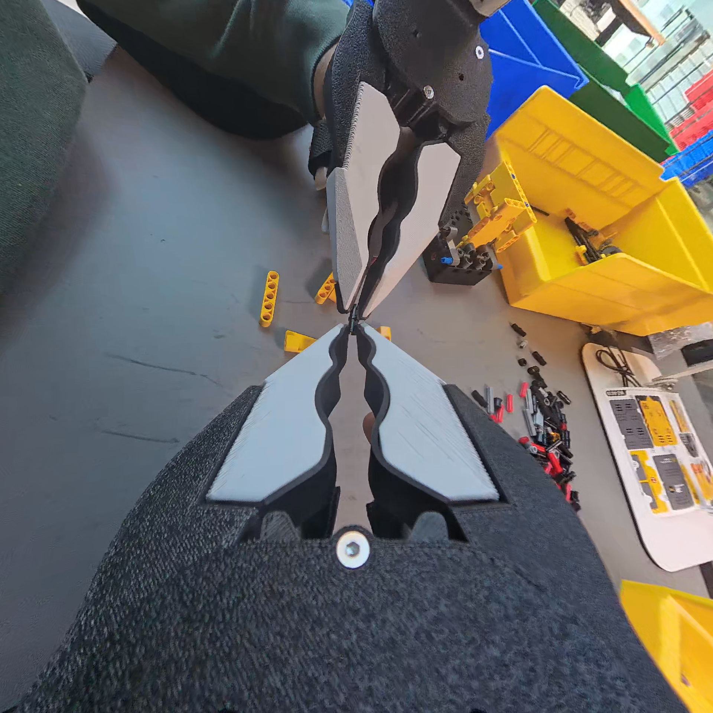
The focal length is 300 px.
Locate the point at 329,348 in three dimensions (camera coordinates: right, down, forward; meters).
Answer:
(-0.010, -0.003, 0.114)

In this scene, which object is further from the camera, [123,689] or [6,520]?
[6,520]

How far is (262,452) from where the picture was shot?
73mm

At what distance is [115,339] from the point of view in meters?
0.159

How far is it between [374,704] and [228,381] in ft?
0.529

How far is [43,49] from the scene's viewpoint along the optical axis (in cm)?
14.5

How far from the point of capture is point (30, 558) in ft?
0.395

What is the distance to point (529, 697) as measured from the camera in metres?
0.038

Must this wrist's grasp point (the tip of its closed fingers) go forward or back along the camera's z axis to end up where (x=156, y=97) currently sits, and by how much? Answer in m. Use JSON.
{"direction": "forward", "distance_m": 0.072}

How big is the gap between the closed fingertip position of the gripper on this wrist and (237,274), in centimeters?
10.3

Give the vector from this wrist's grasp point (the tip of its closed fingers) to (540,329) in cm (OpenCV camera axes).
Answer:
(20.2, -1.5, 17.6)

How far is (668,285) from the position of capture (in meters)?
0.275

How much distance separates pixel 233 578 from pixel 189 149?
0.276m

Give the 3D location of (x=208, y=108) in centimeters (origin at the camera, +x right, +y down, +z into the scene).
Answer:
(-11.5, -19.2, 23.2)

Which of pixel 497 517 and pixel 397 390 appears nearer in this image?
pixel 497 517

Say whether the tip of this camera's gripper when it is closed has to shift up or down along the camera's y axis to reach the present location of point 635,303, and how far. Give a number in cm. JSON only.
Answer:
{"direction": "up", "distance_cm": 4.1}

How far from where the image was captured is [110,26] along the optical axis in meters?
0.222

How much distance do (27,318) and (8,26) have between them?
128 mm

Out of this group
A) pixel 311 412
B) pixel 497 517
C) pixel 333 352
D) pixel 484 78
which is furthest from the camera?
pixel 484 78

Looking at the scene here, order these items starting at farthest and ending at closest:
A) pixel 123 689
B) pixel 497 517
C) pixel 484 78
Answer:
pixel 484 78, pixel 497 517, pixel 123 689

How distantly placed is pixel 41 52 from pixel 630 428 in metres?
0.527

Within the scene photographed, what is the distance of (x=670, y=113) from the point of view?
3548mm

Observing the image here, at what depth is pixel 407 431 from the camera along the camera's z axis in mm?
79

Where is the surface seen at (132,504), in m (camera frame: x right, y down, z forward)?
(-0.104, 0.069, 0.139)

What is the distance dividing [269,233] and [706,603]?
36.4cm

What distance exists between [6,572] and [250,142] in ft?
0.976
